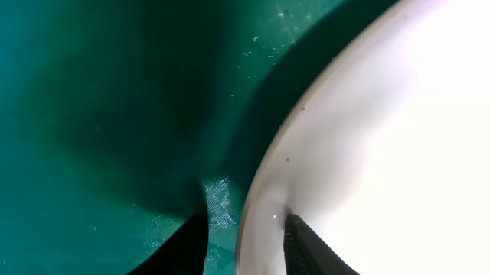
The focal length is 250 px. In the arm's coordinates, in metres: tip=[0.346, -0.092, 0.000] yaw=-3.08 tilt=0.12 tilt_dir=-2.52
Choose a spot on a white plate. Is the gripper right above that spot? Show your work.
White plate: pixel (375, 167)
Spot straight below the gripper: (243, 223)
Gap right in the image ≈ 0.054 m
Gap up in the image ≈ 0.020 m
Image right, in the arm's axes = (cos(yaw), sin(yaw)) = (cos(-3.08), sin(-3.08)) = (-0.998, -0.062)
Image up, in the arm's axes = (-sin(yaw), cos(yaw)) = (0.062, -0.998)
Move = gap right × image right + gap up × image up = 0.054 × (-0.998, -0.062) + 0.020 × (0.062, -0.998) = (-0.053, -0.023) m
New position = tip + move = (0.346, -0.092) + (-0.053, -0.023) = (0.293, -0.115) m
Distance to move = √((-0.053)² + (-0.023)²) = 0.058 m
Lined up (within 0.02 m)? 0.058 ≥ 0.02, so no
